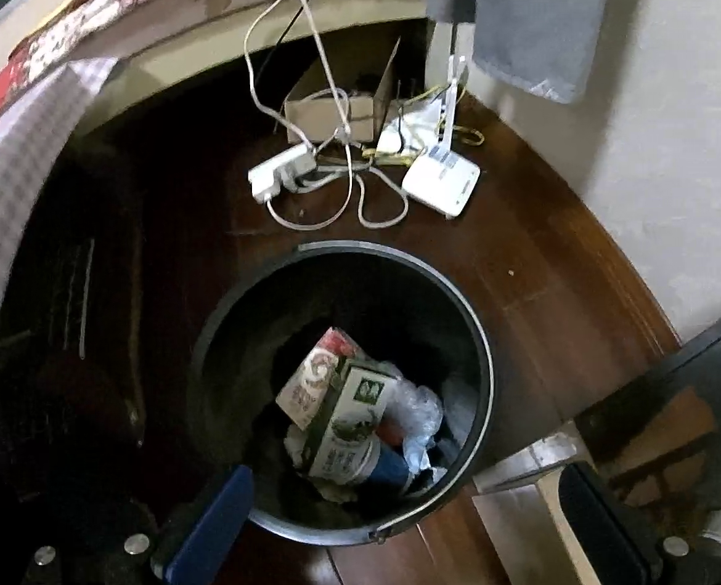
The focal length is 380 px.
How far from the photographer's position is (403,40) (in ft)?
2.406

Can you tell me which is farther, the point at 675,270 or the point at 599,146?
the point at 599,146

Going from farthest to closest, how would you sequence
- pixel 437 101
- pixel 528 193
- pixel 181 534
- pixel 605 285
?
pixel 437 101
pixel 528 193
pixel 605 285
pixel 181 534

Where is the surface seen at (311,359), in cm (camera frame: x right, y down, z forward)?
(-5.4, 7.3, 40.8)

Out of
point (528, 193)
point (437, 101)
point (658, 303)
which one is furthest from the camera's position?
point (437, 101)

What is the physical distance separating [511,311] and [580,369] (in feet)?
0.452

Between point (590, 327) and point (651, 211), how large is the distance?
211 millimetres

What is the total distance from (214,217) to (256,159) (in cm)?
18.0

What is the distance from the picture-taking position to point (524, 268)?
1.917 ft

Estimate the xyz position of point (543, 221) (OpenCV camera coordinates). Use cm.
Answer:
(32.4, -13.8, 62.2)

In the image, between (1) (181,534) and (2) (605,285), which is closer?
(1) (181,534)

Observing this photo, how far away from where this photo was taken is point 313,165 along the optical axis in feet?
2.365

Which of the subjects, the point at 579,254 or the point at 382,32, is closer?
the point at 579,254

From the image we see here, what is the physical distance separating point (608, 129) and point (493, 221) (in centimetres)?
27.0

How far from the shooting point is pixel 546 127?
0.575 m

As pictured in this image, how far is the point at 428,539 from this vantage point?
1.280ft

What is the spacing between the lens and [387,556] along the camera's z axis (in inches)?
15.15

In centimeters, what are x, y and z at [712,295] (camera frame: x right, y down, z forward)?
(45.4, -2.0, 33.6)

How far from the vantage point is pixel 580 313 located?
53.0cm

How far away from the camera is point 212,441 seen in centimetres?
26.2

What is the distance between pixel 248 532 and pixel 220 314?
32.0cm

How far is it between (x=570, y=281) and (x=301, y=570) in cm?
60.2

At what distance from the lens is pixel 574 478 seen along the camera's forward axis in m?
0.084
